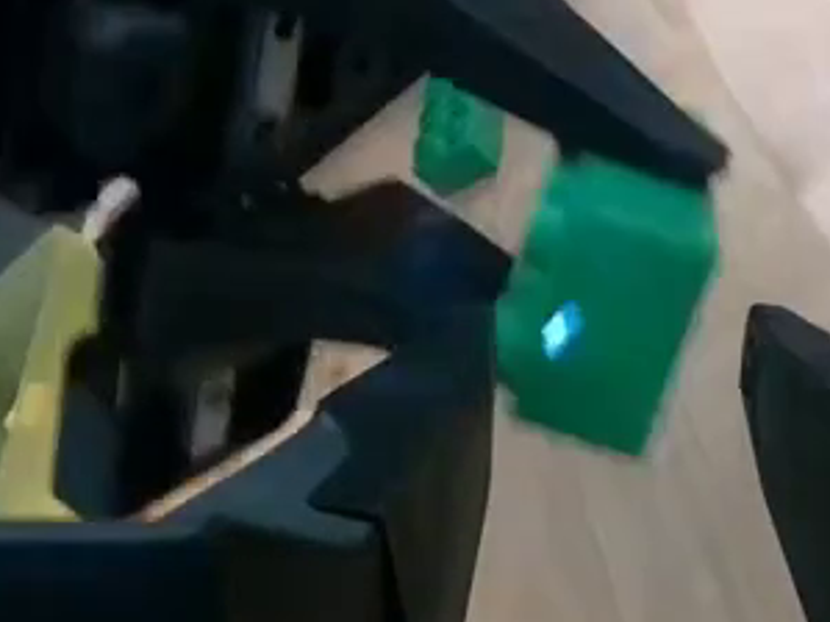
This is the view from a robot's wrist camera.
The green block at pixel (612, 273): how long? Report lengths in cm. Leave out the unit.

3.5

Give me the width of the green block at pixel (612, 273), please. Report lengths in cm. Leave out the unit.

2.3

